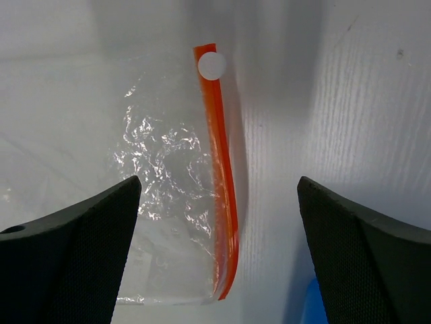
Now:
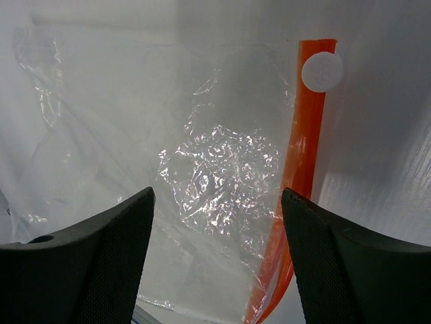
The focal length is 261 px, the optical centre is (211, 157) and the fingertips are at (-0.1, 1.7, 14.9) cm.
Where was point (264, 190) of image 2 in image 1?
[197, 172]
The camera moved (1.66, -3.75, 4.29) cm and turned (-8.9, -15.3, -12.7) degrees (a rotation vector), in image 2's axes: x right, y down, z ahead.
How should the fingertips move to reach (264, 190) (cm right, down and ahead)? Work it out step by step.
Match in image 1: (197, 172)
Lens distortion: small
Corrected for the turn = (197, 172) rotated by (8.9, 15.3, 12.7) degrees = (269, 136)
Shift in y = 136 - 190 = -54 px
Pixels from centre = 136 - 157 = -21 px
Depth = (focal length · move down - pixels from centre · move ahead) / shift = (261 · (-3.75) - (-21) · 4.29) / (-54) = (-978.75 - (-90.09)) / (-54) = -888.66 / (-54) = 16.5 cm
Right of the camera = (x - centre x) · depth / focal length = (264 - 211) · 16.5 / 261 = 3.4 cm
Down from the camera = (y - centre y) · depth / focal length = (190 - 157) · 16.5 / 261 = 2.1 cm
Offset = (right, down, depth) - fingertips = (3.4, 2.1, 16.5) - (-0.1, 1.7, 14.9) = (3.5, 0.4, 1.6) cm
Would the fingertips close on that exact spot? maybe
